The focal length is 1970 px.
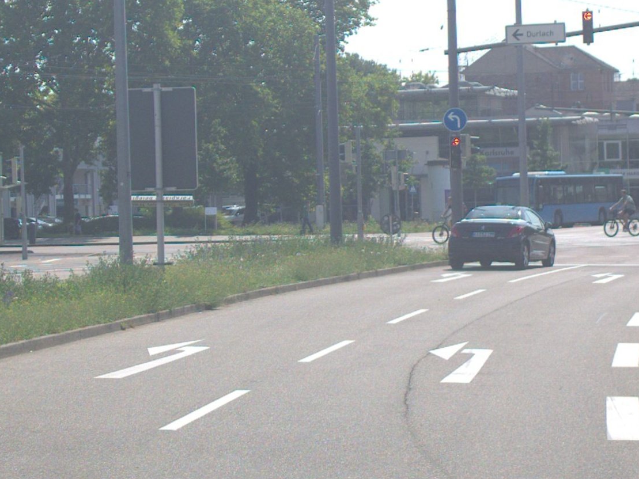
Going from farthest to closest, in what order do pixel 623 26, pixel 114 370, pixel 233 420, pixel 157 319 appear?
pixel 623 26
pixel 157 319
pixel 114 370
pixel 233 420

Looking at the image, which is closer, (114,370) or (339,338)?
(114,370)

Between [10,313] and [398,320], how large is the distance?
5617 mm

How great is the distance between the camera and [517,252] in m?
42.8

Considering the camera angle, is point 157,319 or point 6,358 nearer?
point 6,358

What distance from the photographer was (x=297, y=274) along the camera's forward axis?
34.5 metres

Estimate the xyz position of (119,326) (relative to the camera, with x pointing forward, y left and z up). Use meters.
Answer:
(22.96, 2.33, -1.01)

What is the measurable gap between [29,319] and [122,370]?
104 inches

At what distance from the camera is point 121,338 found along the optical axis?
73.0ft

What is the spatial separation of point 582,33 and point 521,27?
1.54m

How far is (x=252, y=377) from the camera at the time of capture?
17369 mm

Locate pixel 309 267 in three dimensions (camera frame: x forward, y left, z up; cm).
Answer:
(3474, 18, -50)

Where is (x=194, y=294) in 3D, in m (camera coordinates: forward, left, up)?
(26.42, 1.68, -0.73)

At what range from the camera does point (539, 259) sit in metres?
42.8

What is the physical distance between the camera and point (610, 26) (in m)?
49.3

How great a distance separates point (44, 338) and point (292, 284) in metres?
11.9

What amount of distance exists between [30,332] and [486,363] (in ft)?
15.7

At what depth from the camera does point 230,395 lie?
15.9 m

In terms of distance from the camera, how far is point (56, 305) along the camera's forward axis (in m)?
21.7

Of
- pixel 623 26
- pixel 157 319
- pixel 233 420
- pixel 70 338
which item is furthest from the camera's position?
pixel 623 26

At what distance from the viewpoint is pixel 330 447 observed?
1247 centimetres

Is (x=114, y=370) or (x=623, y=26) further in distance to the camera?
(x=623, y=26)

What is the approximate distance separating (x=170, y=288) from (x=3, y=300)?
3082 mm
